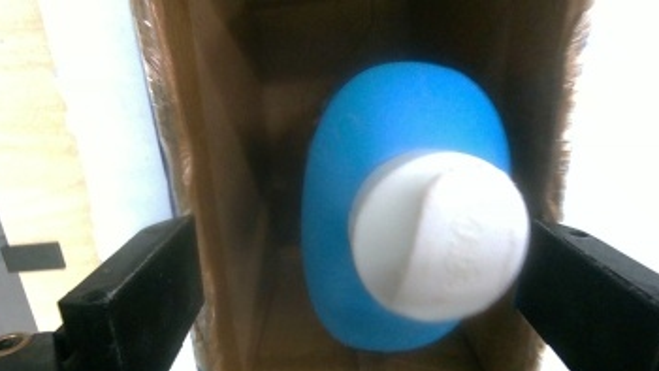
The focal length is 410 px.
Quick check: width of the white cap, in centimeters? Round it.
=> 3
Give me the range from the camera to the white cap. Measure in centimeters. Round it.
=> 7
